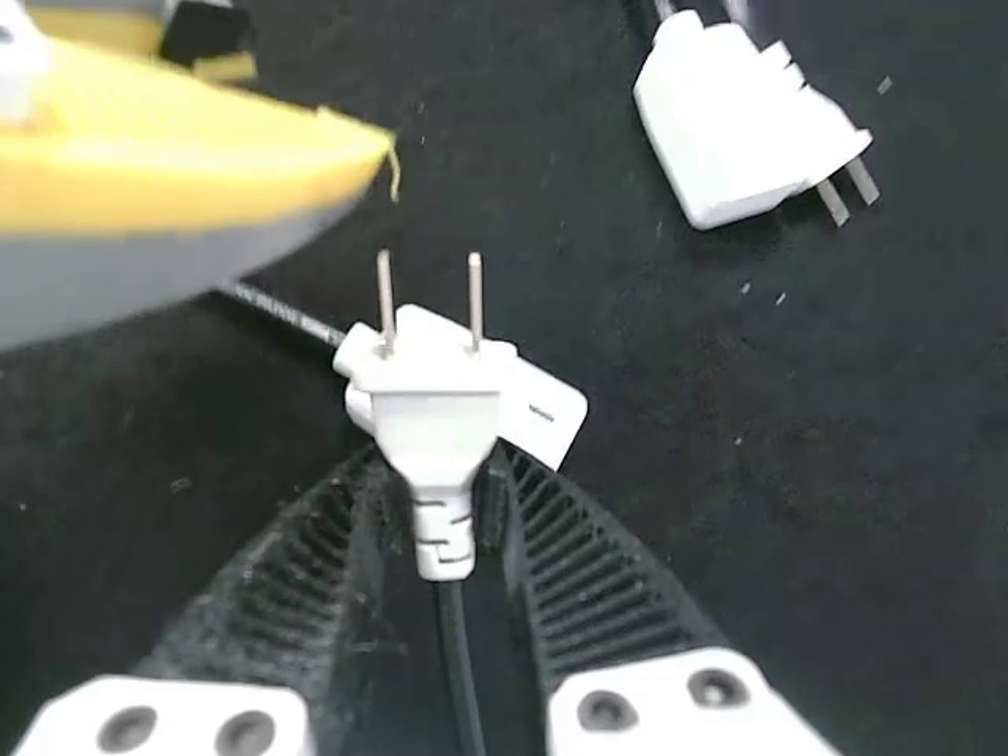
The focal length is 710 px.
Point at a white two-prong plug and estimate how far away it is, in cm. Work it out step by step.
Pixel: (435, 389)
Endpoints: (372, 400), (498, 426)
Apparent span = √((498 − 372)² + (426 − 400)²) = 129 px
Physical span ≈ 2.1 cm
Depth = focal length × physical span ÷ apparent span = 710 × 2.1 ÷ 129 = 11.6 cm
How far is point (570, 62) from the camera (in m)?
0.197
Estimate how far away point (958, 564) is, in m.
0.181
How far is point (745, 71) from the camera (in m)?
0.181
